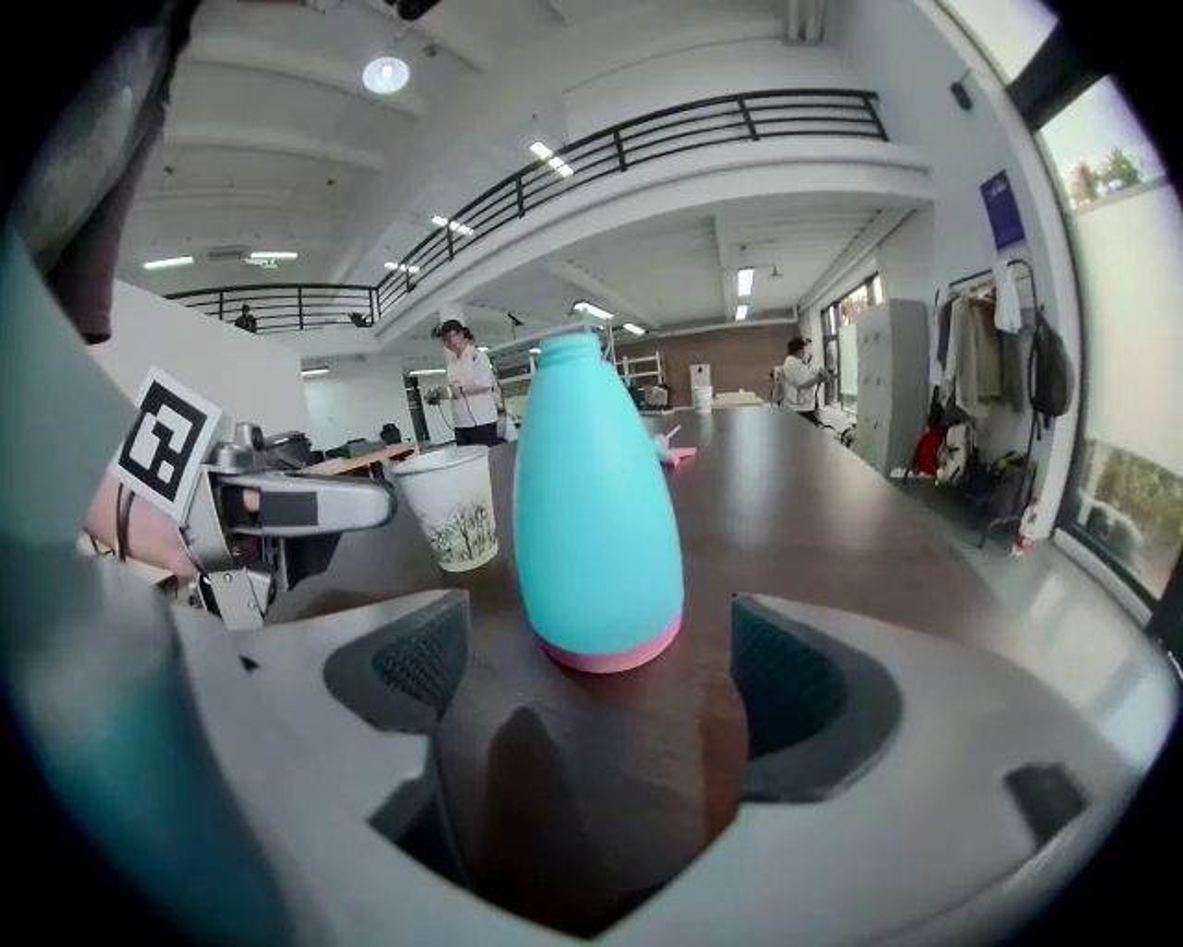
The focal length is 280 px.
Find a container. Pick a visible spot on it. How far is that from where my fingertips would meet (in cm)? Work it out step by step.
Where the fingertips would meet: pixel (579, 595), depth ≈ 10.7 cm
Container: pixel (597, 511), depth ≈ 11.4 cm
Ahead = object depth - fingertip depth = 11.4 - 10.7 = 0.7 cm
Right of the fingertips ≈ 0.7 cm
Down from the fingertips ≈ -3.4 cm
Straight-line distance = sqrt(ahead^2 + right^2 + down^2) = sqrt(0.7^2 + 0.7^2 + (-3.4)^2) = 3.5 cm
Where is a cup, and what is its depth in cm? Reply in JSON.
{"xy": [451, 507], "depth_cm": 19.6}
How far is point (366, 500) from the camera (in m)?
0.14
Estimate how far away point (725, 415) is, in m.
0.79
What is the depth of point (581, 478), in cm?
11.4
